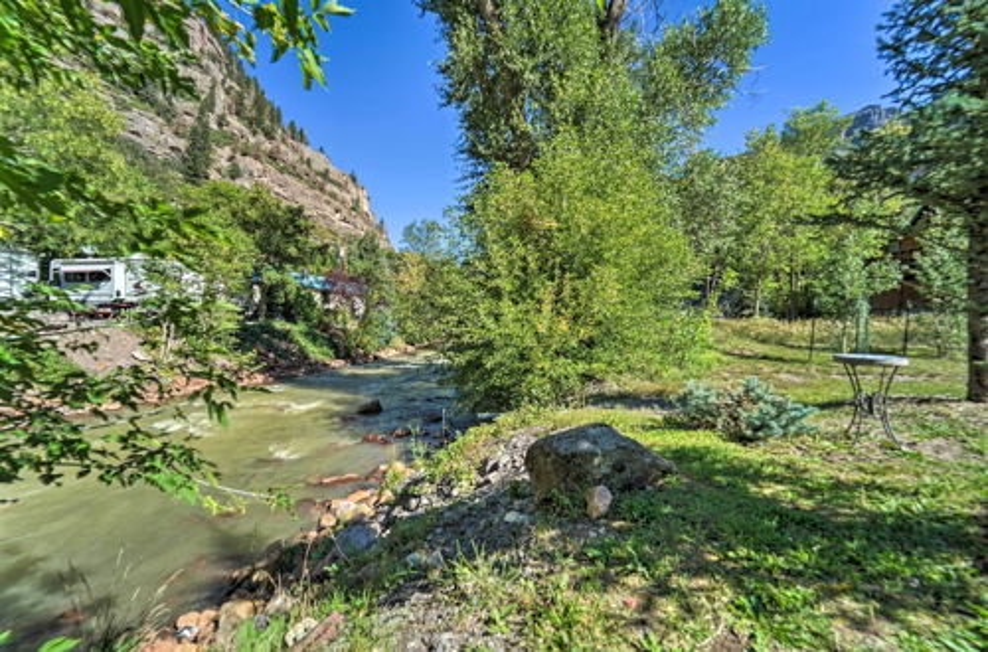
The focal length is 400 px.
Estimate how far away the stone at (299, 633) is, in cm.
279.1
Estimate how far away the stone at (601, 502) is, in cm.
344.8
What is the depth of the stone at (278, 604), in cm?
345.1
